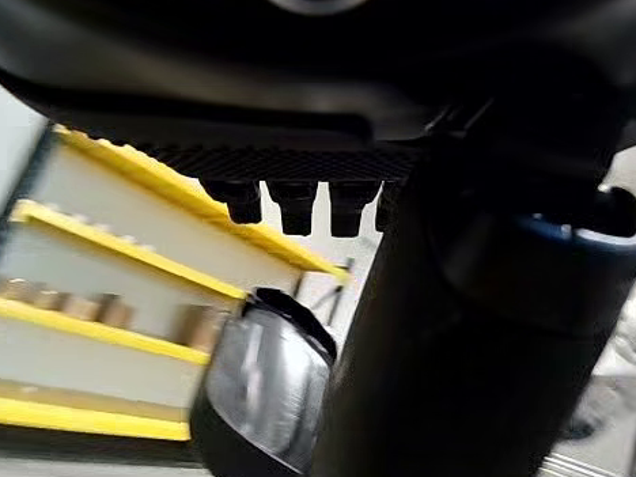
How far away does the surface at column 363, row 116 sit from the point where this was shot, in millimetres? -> About 65 mm from the camera.
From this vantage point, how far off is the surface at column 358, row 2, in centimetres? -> Close to 5.3 cm.
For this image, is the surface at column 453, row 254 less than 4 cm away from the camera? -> no
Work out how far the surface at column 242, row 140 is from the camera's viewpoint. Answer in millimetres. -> It's about 72 mm away.
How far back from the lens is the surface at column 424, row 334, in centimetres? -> Roughly 7.2 cm.
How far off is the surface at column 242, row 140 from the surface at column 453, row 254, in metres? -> That's roughly 0.041 m.
